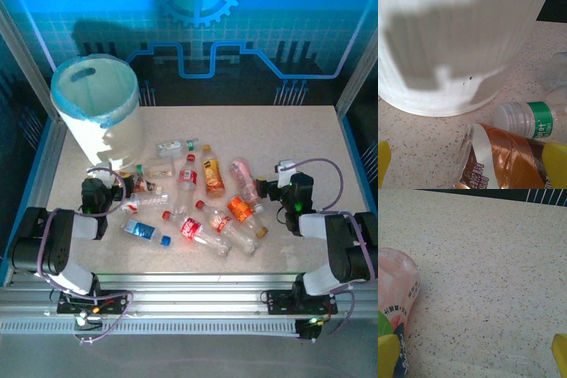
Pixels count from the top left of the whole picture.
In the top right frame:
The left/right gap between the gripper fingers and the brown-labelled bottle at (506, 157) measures 1.1 inches to the right.
